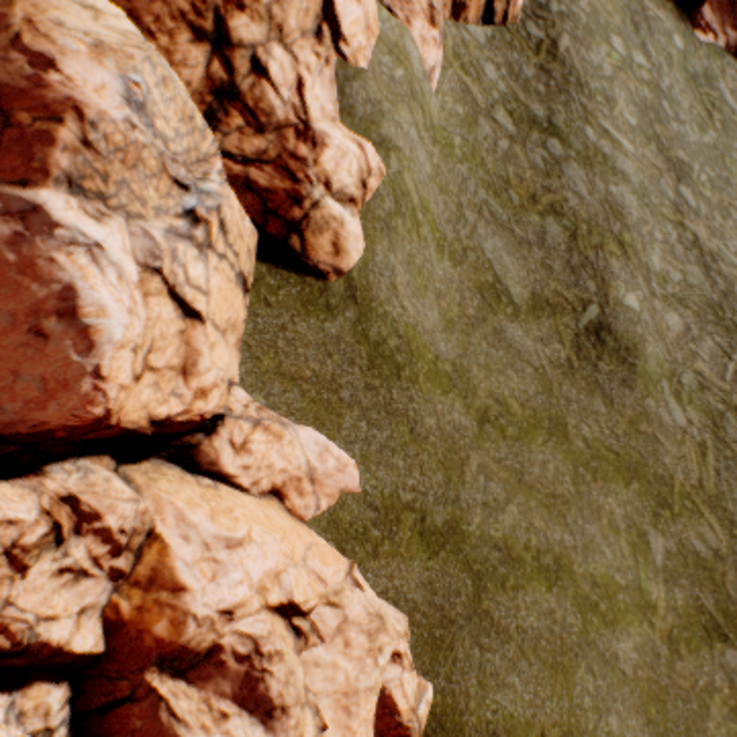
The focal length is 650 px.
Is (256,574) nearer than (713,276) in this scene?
Yes

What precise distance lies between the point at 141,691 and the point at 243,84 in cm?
1068

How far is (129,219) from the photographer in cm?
849

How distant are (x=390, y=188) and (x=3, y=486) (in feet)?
33.3

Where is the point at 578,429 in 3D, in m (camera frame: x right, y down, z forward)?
(5.44, 1.60, 16.23)

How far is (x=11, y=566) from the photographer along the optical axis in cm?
731

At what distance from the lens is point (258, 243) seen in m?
12.7

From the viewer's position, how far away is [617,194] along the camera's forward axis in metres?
21.2

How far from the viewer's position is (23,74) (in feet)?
27.3

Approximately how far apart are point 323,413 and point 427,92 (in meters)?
10.0

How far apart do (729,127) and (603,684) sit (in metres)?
27.1

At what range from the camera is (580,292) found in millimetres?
18334

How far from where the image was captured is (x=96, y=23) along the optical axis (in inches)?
361

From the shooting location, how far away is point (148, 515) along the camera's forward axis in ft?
28.7

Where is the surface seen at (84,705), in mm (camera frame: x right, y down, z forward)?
(-3589, 4341, 8585)

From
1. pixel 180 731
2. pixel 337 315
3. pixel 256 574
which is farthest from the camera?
pixel 337 315

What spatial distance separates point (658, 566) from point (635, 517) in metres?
1.36

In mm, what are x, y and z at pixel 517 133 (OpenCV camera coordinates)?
(4633, -7120, 19982)

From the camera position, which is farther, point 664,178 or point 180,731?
point 664,178

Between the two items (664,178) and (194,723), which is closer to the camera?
(194,723)

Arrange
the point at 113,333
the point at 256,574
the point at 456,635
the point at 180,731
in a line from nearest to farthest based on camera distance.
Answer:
the point at 113,333 < the point at 180,731 < the point at 256,574 < the point at 456,635

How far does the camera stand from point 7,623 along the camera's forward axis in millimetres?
7515

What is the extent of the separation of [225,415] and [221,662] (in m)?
3.54
